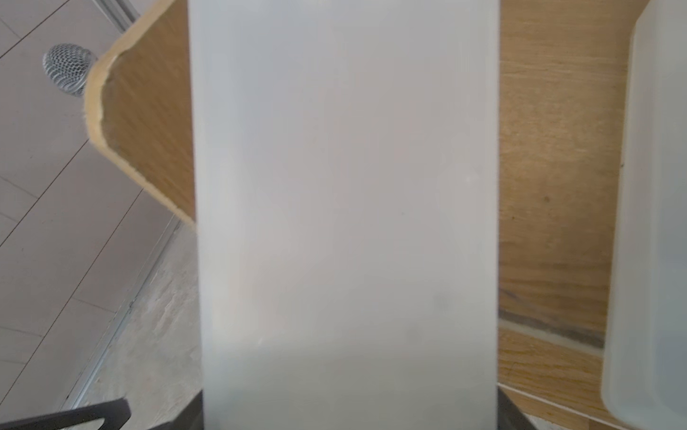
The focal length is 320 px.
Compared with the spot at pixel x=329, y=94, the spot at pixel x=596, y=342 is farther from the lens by 52 mm.
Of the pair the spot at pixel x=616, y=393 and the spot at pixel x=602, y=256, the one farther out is the spot at pixel x=602, y=256.
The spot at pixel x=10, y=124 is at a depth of 446 mm.
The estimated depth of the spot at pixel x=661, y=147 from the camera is 119 mm.
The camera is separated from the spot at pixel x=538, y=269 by 133 mm.
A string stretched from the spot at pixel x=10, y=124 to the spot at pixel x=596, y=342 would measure 662 mm.
